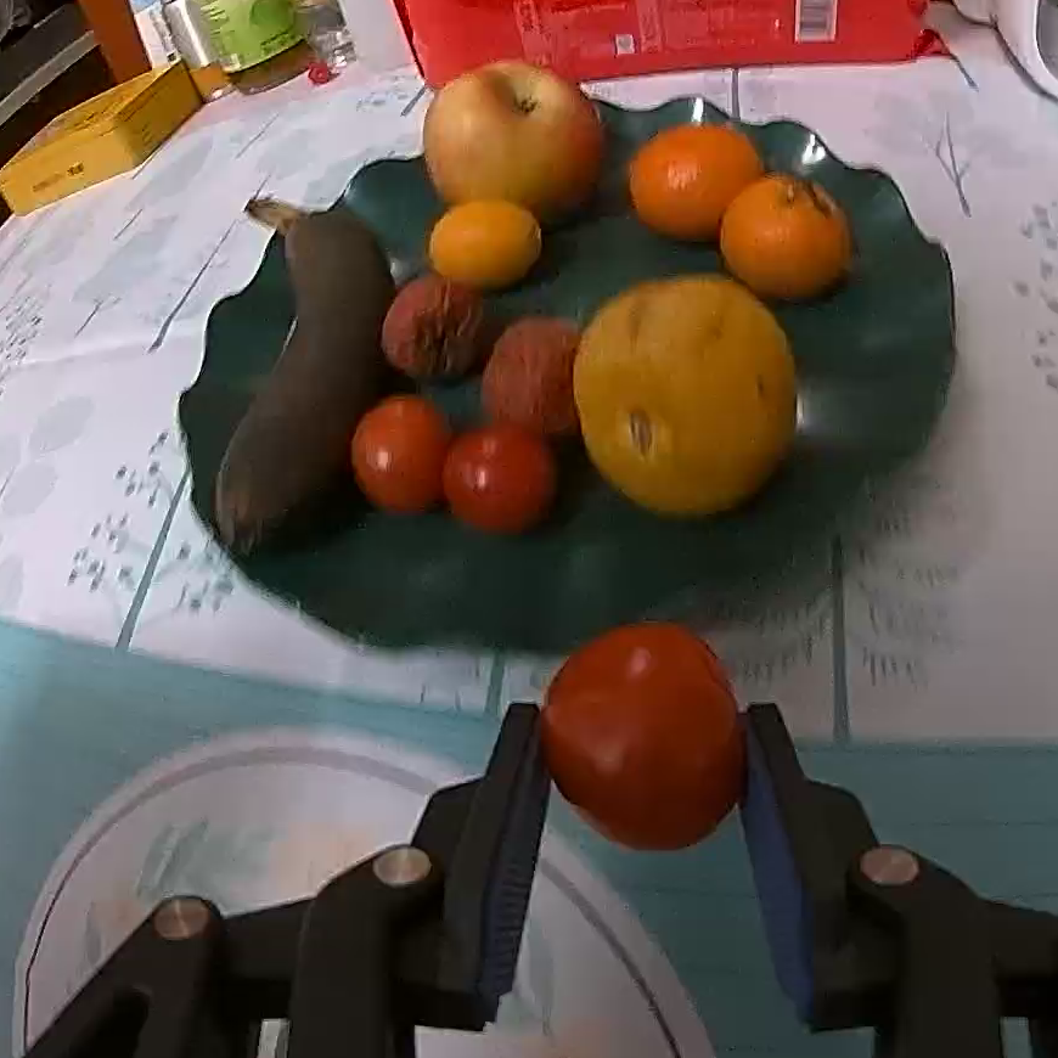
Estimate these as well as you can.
Q1. If this picture were rotated 180 degrees, would the red-yellow apple end up to the left or right of the big yellow-orange round fruit near (682,376)?
A1. right

Q2. To give the red-yellow apple more sideways clearance from the big yellow-orange round fruit near (682,376), which way should the red-yellow apple be slid in the image, right or left?
A2. left

Q3. Suppose a person claims the large red tomato near (641,716) is farther from the lens than the red-yellow apple. Is that person right or wrong?
A3. wrong

Q4. Suppose you list the objects from nearest to farthest relative to the camera. Is the red-yellow apple listed later than the large red tomato near (641,716)?
A4. yes

